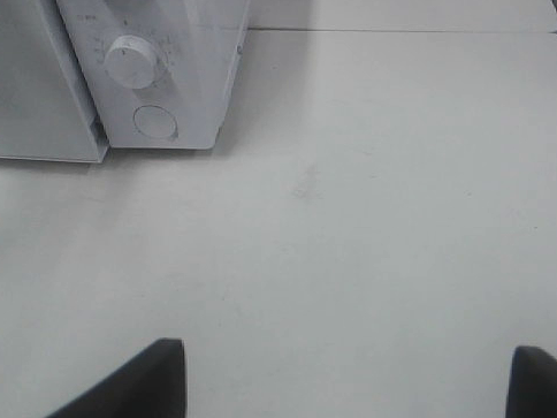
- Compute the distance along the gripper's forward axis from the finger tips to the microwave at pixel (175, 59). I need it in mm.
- 375 millimeters more.
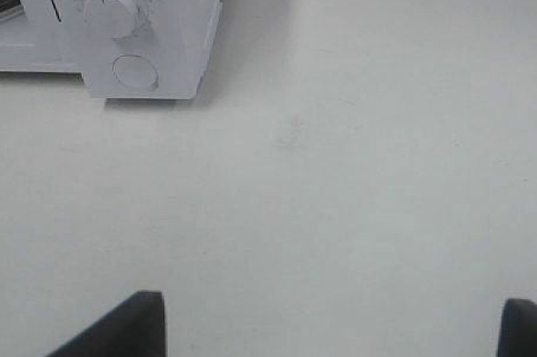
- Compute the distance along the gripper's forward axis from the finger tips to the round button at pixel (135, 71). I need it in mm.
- 400 millimeters more.
